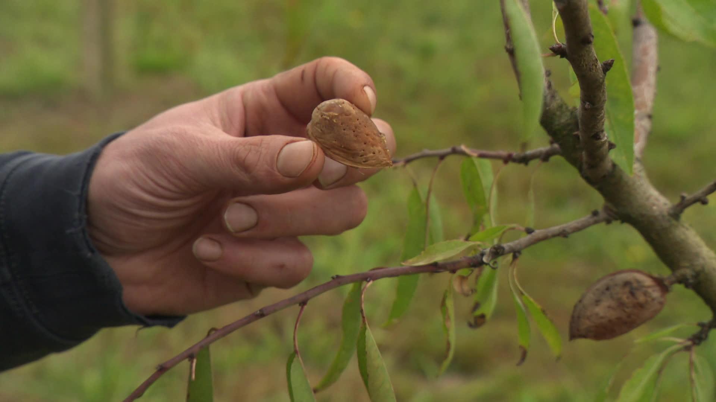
Query: Set the gripper width for the cracked almond shell at (617, 305): how wide is it?
Result: 22 mm
Query: How long is the thin twig at (375, 274) in actual size?
Result: 184 mm
